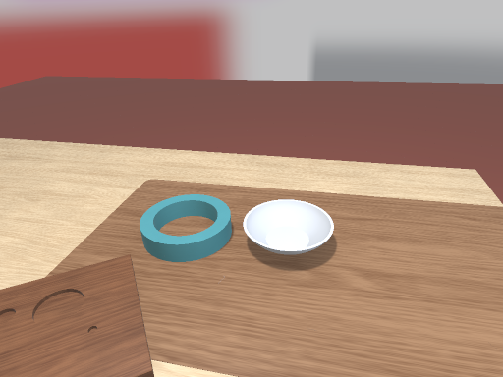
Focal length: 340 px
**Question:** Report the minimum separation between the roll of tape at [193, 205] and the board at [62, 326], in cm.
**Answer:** 2

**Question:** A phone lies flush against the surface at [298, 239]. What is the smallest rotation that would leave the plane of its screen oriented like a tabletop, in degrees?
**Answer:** 0

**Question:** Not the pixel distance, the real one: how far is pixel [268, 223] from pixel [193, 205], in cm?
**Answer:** 10

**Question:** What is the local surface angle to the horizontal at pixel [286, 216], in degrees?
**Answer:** 41

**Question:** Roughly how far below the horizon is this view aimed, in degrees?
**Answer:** 29

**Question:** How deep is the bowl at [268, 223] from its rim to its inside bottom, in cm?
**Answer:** 2

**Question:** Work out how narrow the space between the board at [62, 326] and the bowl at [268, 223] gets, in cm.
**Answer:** 12

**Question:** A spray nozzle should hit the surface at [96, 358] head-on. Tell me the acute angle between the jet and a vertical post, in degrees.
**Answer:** 0

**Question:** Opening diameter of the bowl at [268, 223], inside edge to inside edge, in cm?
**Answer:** 10

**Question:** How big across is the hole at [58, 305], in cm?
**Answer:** 4

